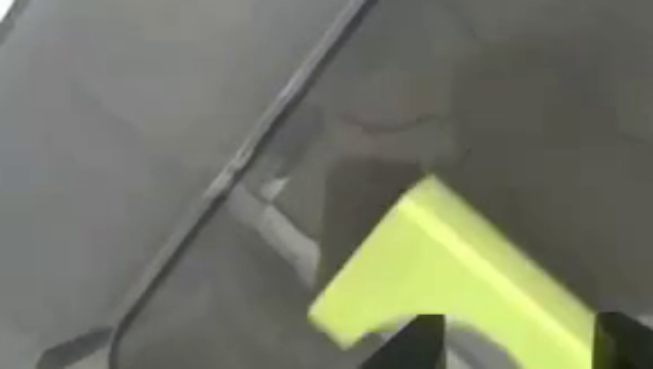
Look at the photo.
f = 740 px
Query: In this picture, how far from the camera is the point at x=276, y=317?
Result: It's roughly 170 mm from the lens.
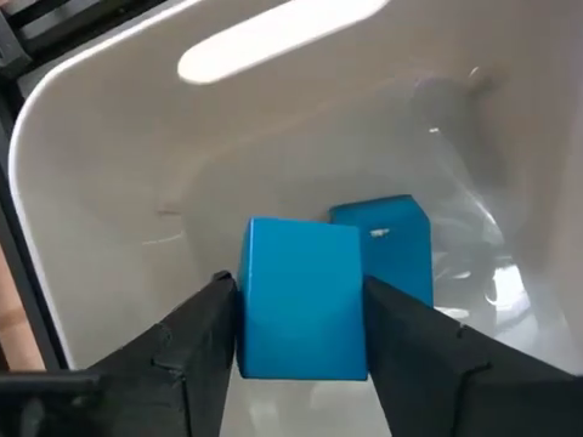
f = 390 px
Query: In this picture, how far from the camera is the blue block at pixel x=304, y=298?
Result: It's roughly 97 mm from the lens.
